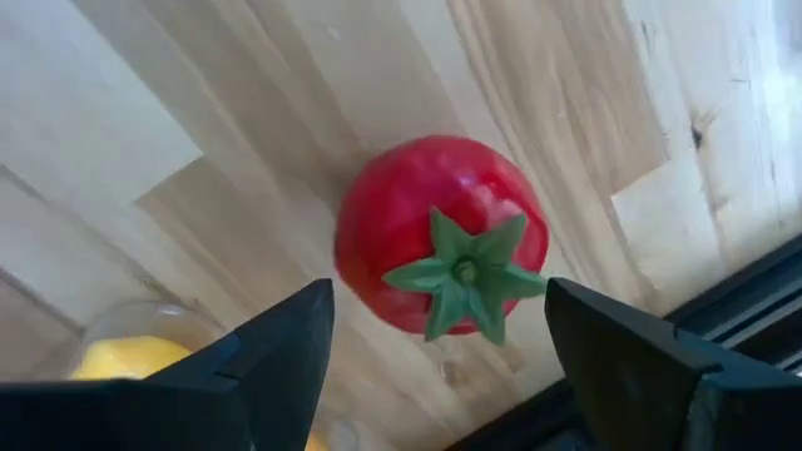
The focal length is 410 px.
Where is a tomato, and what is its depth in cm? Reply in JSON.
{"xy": [441, 238], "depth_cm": 11.5}
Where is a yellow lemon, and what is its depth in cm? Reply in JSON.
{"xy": [129, 357], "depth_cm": 15.6}
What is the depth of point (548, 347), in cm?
22.1
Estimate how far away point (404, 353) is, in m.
0.204
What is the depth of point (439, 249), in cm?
11.7
